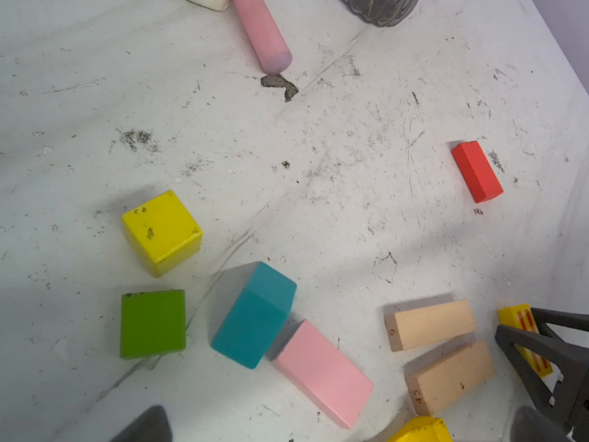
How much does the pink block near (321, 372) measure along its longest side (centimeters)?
6.0 centimetres
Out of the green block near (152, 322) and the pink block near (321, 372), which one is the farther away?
the pink block
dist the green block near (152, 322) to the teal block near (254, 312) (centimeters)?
5.1 centimetres
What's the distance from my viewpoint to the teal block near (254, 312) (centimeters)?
19.4 centimetres
